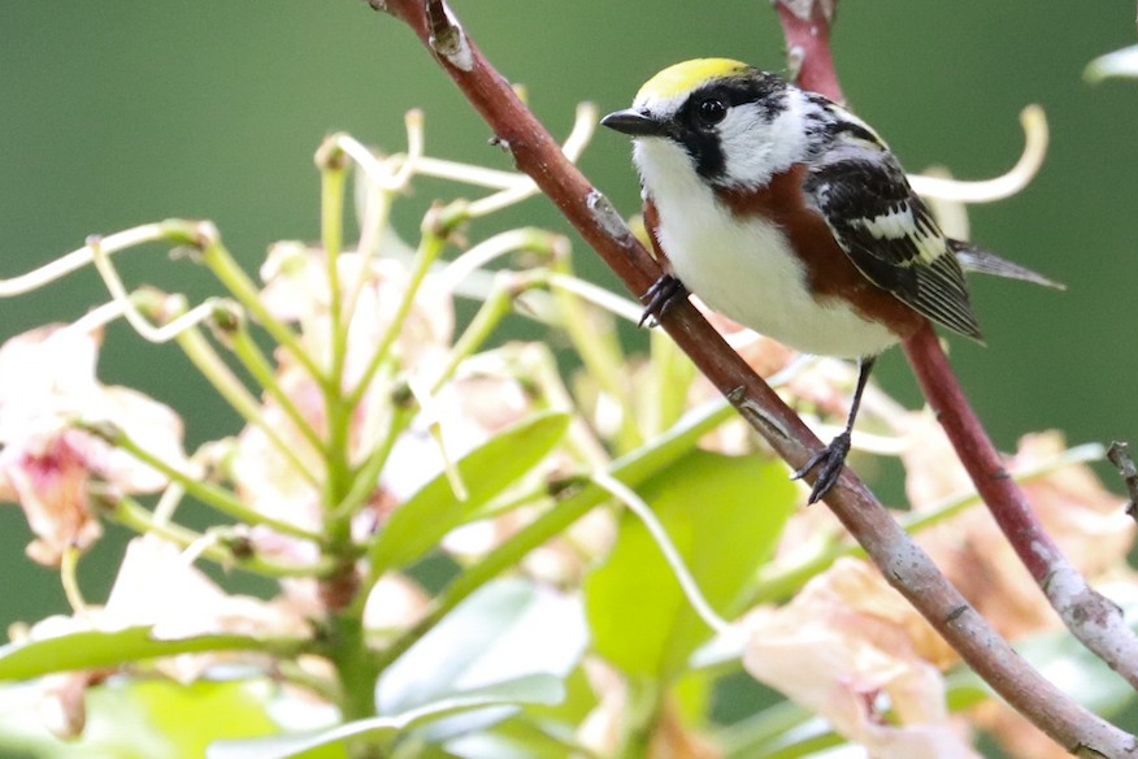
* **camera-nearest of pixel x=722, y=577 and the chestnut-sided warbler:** pixel x=722, y=577
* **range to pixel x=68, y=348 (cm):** 42.5
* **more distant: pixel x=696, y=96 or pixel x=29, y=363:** pixel x=696, y=96
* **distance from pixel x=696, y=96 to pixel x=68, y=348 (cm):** 14.8
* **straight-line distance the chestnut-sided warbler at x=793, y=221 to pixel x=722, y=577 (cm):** 10.6
